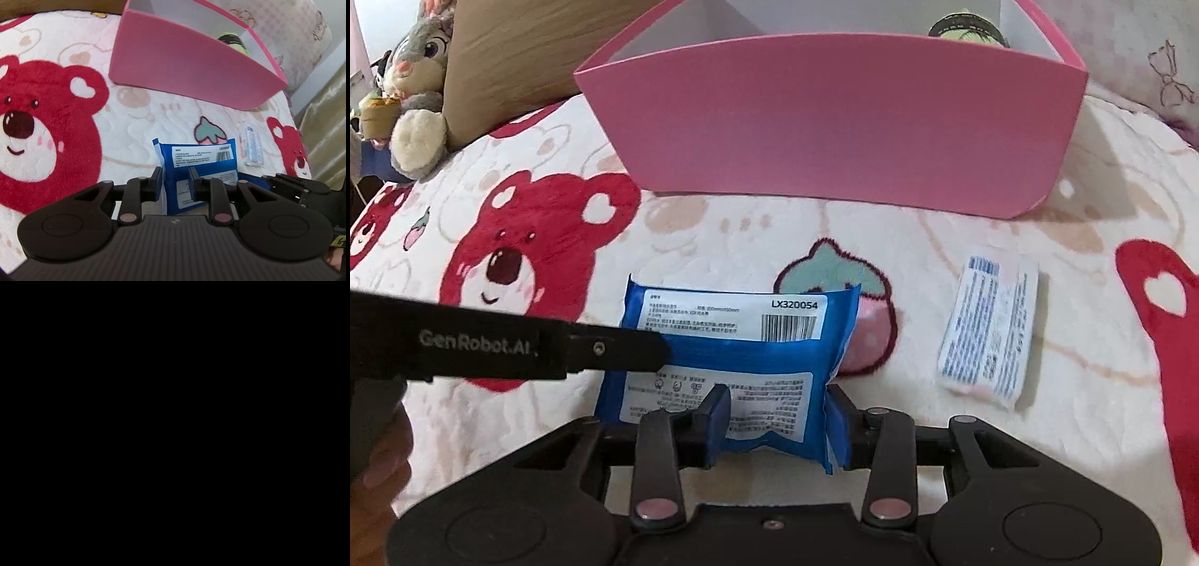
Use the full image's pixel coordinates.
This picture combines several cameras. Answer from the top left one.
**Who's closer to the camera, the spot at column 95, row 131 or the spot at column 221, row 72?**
the spot at column 95, row 131

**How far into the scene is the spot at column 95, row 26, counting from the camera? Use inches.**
9.3 inches

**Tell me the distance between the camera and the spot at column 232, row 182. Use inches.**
7.4 inches

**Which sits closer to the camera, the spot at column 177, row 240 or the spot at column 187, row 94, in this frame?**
the spot at column 177, row 240

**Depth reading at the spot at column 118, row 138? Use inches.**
7.2 inches

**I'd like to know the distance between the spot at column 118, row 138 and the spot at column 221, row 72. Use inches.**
6.4 inches

